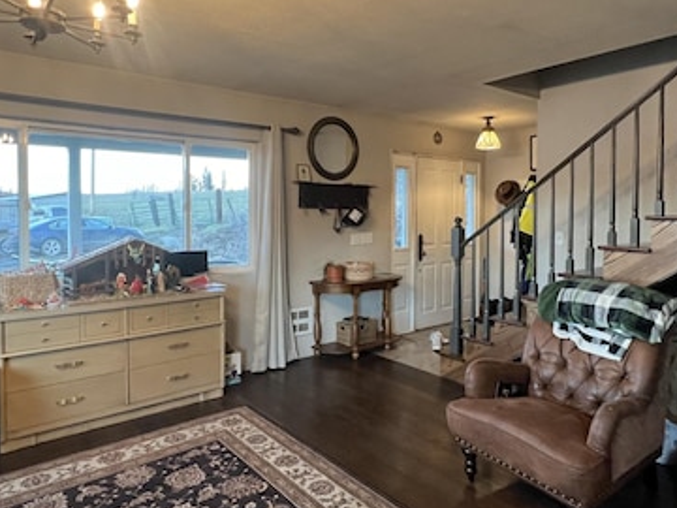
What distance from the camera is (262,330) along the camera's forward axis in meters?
4.53

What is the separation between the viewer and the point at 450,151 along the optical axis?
19.9ft

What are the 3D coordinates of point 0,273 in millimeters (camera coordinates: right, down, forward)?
(-2261, 115, 3340)

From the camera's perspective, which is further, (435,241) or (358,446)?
(435,241)

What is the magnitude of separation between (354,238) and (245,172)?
1403 mm

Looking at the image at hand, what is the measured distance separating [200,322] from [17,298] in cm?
120

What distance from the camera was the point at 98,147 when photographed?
379cm

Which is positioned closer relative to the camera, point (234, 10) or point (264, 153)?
point (234, 10)

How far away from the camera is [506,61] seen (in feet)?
10.9

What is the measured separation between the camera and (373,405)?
3.72 m

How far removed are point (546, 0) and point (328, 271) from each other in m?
3.21

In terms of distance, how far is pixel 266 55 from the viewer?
10.7ft

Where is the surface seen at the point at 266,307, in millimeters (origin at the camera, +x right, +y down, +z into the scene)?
(-656, 474, 4515)

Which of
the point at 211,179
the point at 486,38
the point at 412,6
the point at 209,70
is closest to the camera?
the point at 412,6

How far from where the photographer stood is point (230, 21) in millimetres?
2677

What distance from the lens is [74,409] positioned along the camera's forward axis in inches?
129

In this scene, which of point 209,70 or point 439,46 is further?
point 209,70

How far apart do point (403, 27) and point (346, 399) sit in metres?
2.73

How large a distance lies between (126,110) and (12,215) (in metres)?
1.11

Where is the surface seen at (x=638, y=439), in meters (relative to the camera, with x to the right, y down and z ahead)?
(1.44, 0.87, 2.29)

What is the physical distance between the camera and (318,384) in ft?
13.8

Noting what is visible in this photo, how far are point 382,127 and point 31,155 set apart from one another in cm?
335

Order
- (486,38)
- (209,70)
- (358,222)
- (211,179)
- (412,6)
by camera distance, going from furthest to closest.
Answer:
(358,222)
(211,179)
(209,70)
(486,38)
(412,6)
